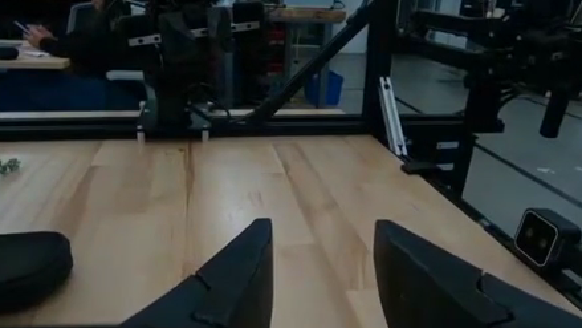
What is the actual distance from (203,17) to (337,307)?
0.412 m

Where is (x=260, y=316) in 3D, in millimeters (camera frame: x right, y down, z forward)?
(-6, 30, 83)

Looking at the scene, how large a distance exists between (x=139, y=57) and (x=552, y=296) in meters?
0.544

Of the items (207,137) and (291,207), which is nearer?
(291,207)

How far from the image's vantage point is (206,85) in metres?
0.729

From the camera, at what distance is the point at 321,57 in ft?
2.506

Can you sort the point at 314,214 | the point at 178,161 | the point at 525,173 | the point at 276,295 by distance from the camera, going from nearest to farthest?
1. the point at 276,295
2. the point at 314,214
3. the point at 178,161
4. the point at 525,173

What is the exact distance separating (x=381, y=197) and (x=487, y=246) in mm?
148

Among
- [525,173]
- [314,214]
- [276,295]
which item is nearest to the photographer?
[276,295]

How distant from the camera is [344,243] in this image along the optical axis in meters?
0.461

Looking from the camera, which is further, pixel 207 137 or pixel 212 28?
pixel 207 137

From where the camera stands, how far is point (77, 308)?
0.339 metres

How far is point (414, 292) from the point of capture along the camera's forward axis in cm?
8.0

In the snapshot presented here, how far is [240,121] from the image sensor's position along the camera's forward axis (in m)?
0.777

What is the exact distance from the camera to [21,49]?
2.058m

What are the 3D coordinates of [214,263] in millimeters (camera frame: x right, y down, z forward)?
(-14, 18, 79)

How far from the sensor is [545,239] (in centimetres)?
41.8

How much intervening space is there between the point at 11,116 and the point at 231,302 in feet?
2.924

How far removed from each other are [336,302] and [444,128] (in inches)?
22.04

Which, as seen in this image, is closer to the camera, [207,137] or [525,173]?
[207,137]

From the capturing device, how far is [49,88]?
6.119 feet

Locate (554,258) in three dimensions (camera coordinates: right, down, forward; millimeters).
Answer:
(253, 90, 411)

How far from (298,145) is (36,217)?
0.418 meters
